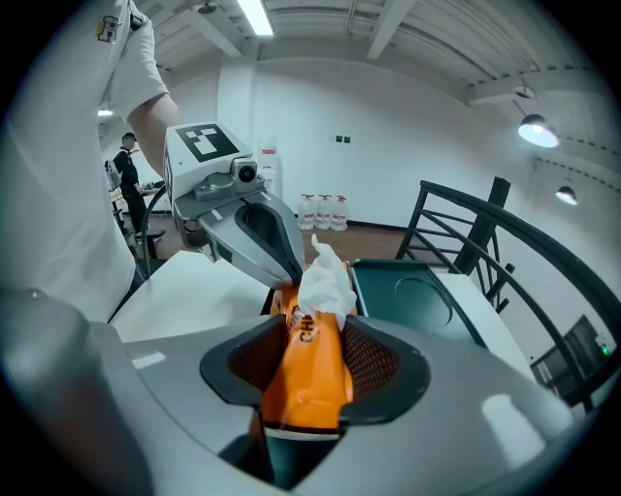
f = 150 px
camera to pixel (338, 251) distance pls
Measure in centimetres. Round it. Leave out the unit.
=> 190
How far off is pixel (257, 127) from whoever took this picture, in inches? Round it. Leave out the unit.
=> 74
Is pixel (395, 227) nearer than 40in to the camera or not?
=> no
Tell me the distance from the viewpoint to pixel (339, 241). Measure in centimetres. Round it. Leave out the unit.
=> 210
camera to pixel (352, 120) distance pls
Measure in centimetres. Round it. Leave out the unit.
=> 178
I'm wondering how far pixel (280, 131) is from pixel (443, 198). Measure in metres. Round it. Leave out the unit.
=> 2.30
